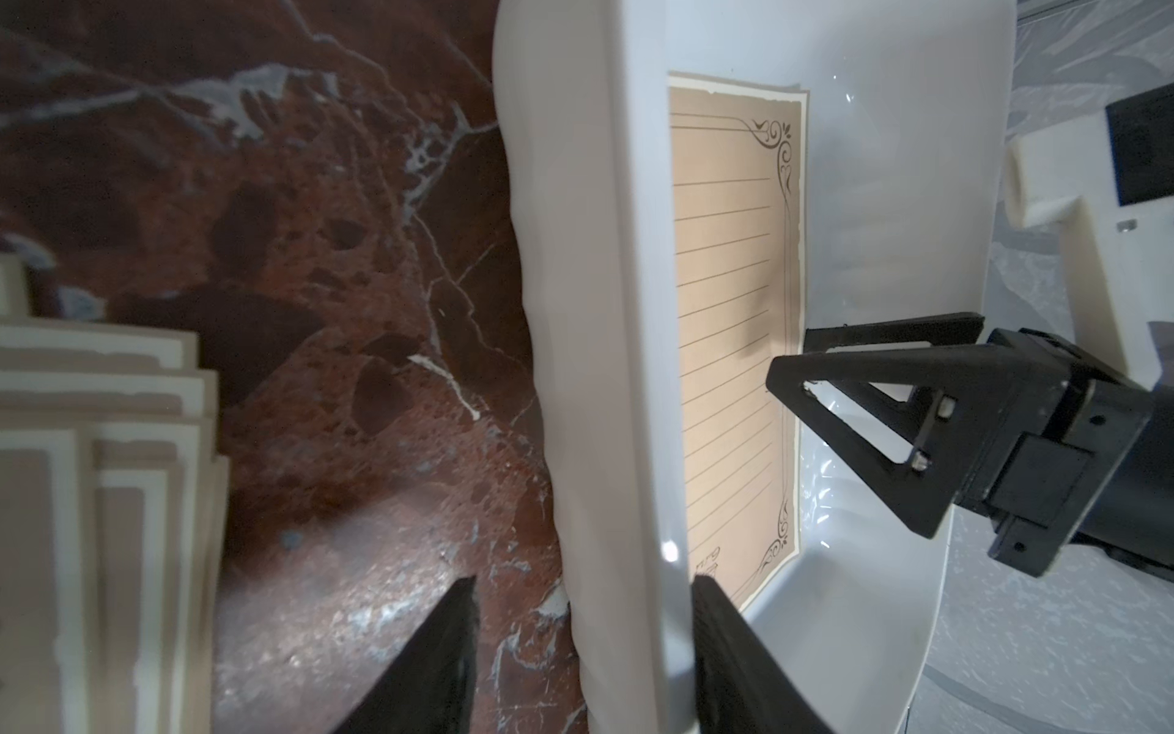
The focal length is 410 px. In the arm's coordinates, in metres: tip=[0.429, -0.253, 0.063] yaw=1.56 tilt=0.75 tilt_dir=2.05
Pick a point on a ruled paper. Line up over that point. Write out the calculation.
Ruled paper: at (735, 133)
Spot straight below the gripper: (584, 597)
Error right in the picture ≈ 0.117 m
Error up in the picture ≈ 0.130 m
Picture right, in the arm's axes = (cos(yaw), sin(yaw)) = (cos(1.56), sin(1.56)) = (0.011, 1.000)
Picture up, in the arm's axes = (-sin(yaw), cos(yaw)) = (-1.000, 0.011)
Move = error right × picture right + error up × picture up = 0.117 × (0.011, 1.000) + 0.130 × (-1.000, 0.011) = (-0.129, 0.118) m
Target = tip + move = (0.429, -0.253) + (-0.129, 0.118) = (0.300, -0.135) m
Length of the move = √((-0.129)² + 0.118²) = 0.175 m
Lined up already (within 0.02 m)? 0.175 ≥ 0.02, so no
